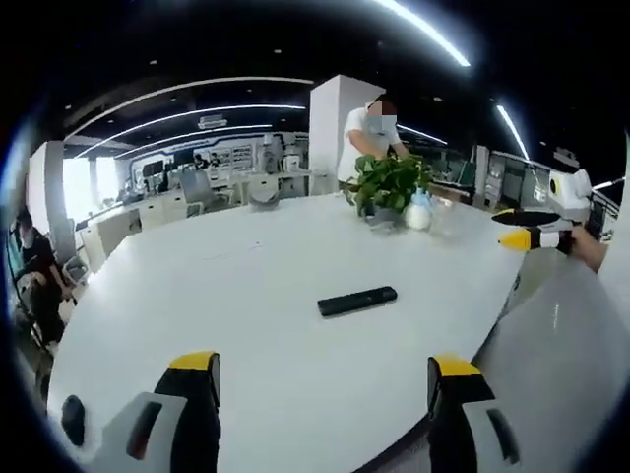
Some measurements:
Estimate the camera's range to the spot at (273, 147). approx. 4744 mm
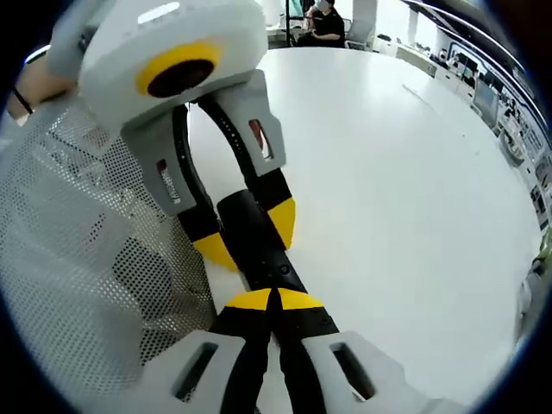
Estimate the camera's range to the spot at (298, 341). approx. 55 mm
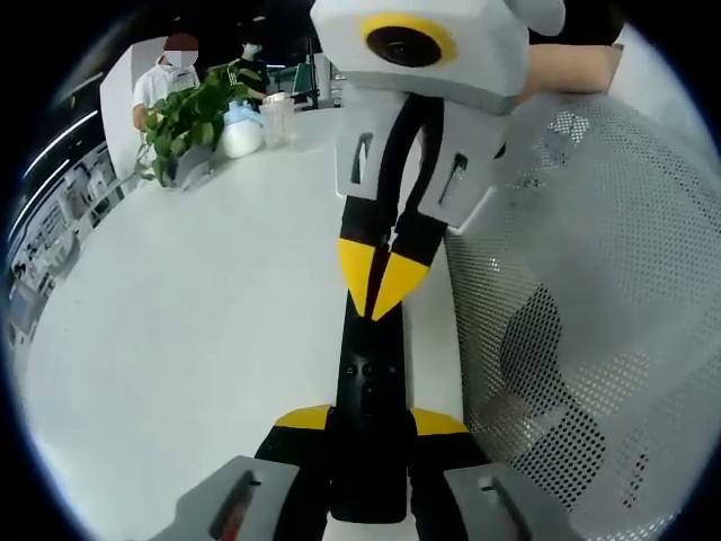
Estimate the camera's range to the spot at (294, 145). approx. 475 mm
